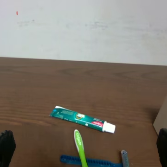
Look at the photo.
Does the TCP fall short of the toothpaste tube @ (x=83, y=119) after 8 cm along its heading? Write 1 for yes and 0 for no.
1

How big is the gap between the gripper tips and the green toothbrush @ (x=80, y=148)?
I estimate 7.1 in.

